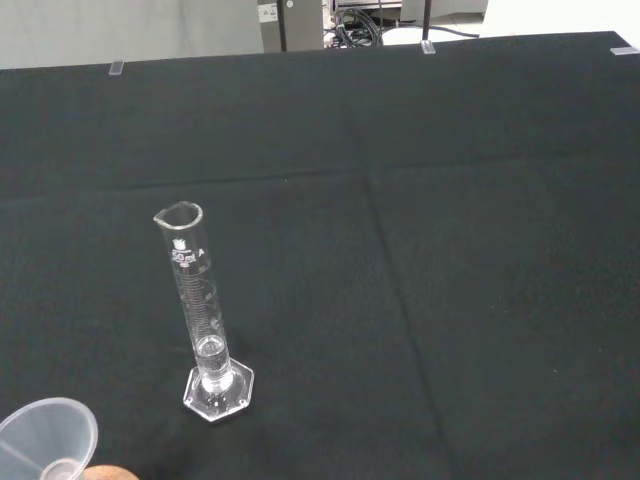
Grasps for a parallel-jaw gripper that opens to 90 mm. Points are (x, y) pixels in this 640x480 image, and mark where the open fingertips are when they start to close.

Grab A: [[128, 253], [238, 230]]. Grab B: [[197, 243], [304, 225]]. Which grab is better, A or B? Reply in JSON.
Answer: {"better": "A", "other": "finger_hits_object"}

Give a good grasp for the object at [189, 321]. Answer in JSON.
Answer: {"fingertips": [[147, 256], [224, 240]]}

